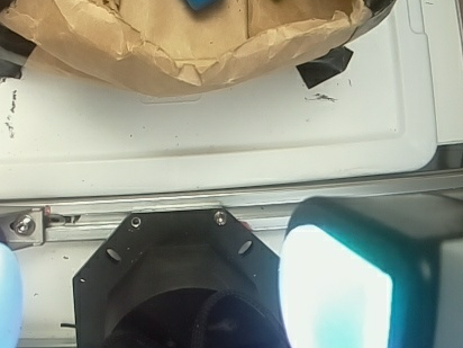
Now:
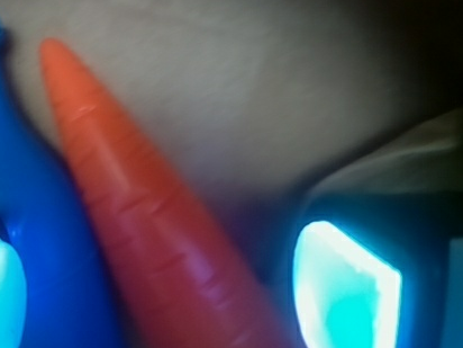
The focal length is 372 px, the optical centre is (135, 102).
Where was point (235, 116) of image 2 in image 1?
out of view
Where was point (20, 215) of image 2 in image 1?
out of view
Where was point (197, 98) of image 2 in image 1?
out of view
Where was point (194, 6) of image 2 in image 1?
out of view
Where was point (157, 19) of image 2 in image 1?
out of view
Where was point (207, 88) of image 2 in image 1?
out of view
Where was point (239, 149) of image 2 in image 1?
out of view
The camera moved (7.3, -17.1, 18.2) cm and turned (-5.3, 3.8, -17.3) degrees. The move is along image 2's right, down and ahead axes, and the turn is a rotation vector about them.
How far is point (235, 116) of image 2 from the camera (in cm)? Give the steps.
Same point in image 1: out of view, so can't triangulate
Depth by eye ≈ 9.4 cm
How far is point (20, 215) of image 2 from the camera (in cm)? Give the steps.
Same point in image 1: out of view, so can't triangulate
Depth by eye ≈ 7.1 cm
